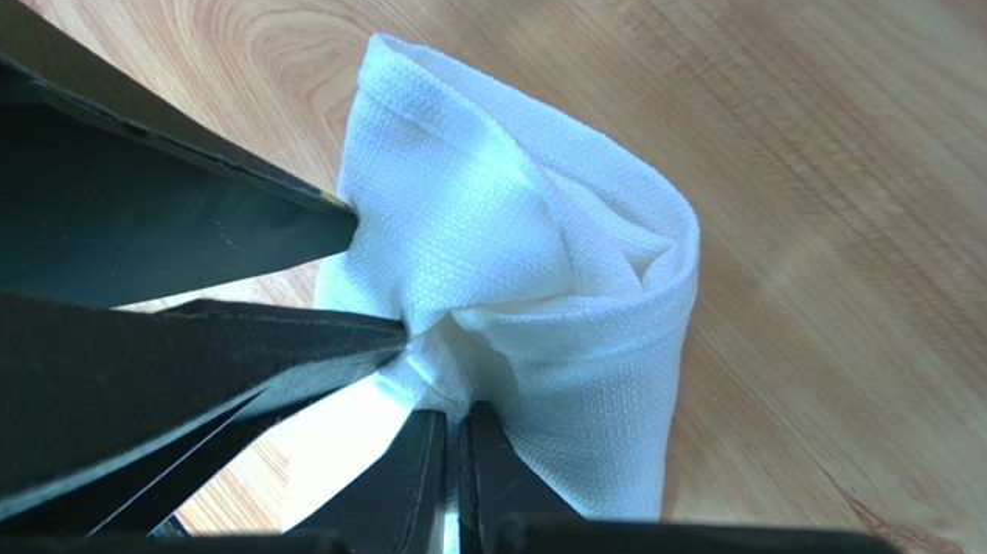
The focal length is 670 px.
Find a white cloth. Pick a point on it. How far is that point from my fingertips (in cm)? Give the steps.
Where the fingertips would meet: at (448, 413), depth ≈ 14.9 cm
White cloth: at (525, 245), depth ≈ 11.3 cm
Forward = object depth - fingertip depth = 11.3 - 14.9 = -3.6 cm
Right of the fingertips ≈ 1.3 cm
Down from the fingertips ≈ -3.2 cm
Total distance = √(forward² + right² + down²) = √((-3.6)² + 1.3² + (-3.2)²) = 5.0 cm
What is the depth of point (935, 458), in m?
0.11
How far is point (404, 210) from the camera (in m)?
0.12
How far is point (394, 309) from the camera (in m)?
0.12
